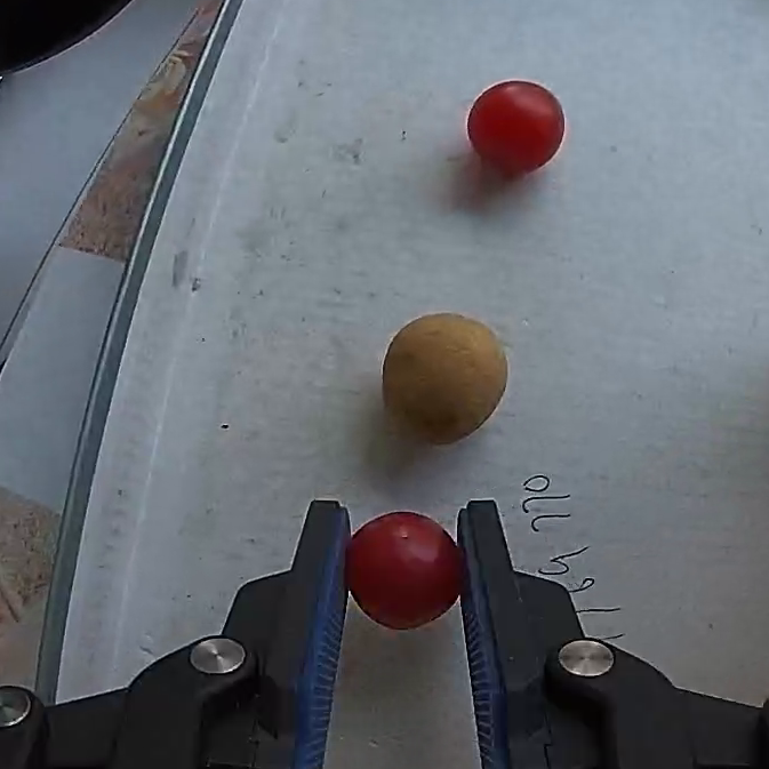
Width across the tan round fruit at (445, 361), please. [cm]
approximately 2.4cm
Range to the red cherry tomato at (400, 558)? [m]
approximately 0.113m
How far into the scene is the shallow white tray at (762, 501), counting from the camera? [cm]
approximately 14.4cm
